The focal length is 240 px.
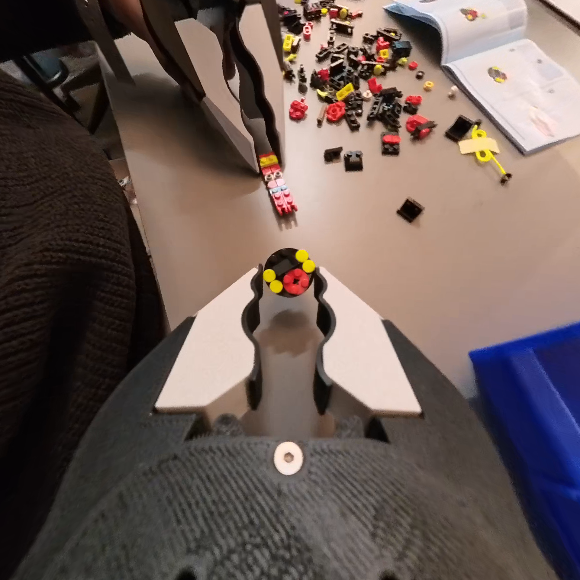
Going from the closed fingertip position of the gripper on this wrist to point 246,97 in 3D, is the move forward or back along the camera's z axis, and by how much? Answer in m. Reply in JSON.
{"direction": "forward", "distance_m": 0.070}

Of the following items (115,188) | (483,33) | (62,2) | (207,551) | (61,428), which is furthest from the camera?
(483,33)

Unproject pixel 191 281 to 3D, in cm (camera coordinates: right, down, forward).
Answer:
(-7.8, -0.7, 19.1)

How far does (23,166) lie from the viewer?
0.14m

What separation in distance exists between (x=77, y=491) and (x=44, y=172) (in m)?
0.17

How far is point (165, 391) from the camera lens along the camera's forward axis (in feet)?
0.22

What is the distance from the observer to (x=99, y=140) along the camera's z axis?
1.17 m

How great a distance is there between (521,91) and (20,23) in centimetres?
47.2

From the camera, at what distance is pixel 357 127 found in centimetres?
23.4

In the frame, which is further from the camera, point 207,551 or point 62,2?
point 62,2

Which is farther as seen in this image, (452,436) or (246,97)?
(246,97)

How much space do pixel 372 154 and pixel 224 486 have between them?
0.26 metres

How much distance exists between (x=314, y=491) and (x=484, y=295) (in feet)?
0.65

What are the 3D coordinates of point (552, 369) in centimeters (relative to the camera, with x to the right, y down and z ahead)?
(17.5, 5.3, 16.2)

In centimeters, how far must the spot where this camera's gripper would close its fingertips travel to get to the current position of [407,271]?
9.8

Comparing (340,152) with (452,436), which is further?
(340,152)

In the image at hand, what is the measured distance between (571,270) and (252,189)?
0.26m

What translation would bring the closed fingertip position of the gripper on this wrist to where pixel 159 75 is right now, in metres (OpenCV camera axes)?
(-0.144, -0.222, 0.116)

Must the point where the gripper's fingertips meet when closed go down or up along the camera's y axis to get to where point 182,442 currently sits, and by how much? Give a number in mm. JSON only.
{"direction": "down", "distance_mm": 49}

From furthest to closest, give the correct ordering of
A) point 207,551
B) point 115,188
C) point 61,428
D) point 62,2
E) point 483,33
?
1. point 483,33
2. point 62,2
3. point 115,188
4. point 61,428
5. point 207,551

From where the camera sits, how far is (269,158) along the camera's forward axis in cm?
21.5

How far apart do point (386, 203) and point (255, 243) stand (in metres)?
0.12

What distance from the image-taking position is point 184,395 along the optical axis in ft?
0.22

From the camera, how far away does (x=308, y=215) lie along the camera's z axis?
20.8 centimetres

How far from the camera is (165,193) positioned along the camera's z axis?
218 millimetres

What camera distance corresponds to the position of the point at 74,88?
4.161ft

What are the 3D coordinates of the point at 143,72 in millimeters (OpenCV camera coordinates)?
(-163, -241, 270)
